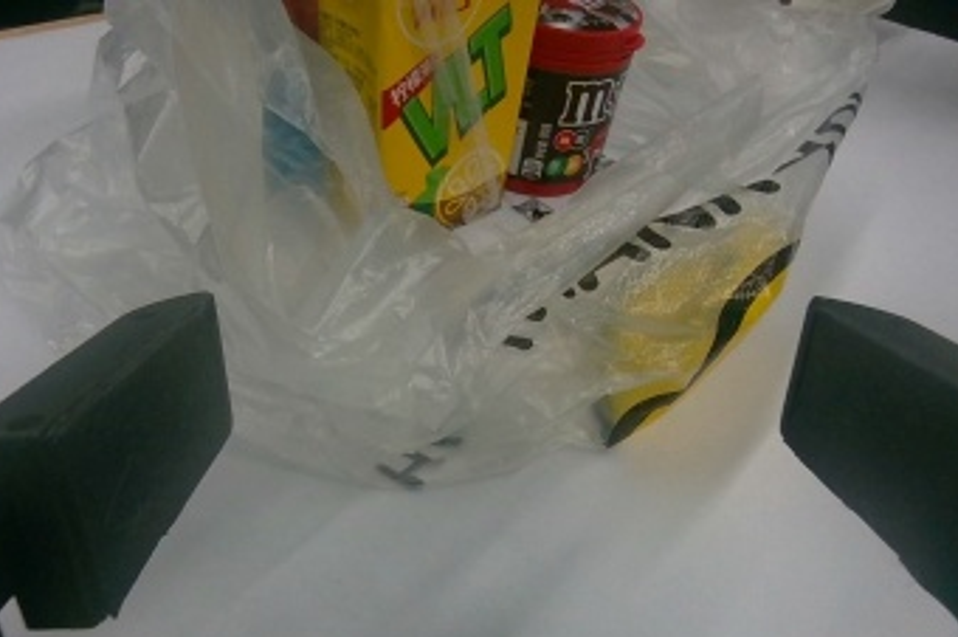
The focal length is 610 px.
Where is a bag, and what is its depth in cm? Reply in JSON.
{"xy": [483, 373], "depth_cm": 16.0}
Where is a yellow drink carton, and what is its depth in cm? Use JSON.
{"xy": [432, 54], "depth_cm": 19.6}
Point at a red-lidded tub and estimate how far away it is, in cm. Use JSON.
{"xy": [587, 32], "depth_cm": 22.9}
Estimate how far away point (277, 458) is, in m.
0.179
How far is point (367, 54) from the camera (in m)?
0.189
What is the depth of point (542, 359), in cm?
16.8
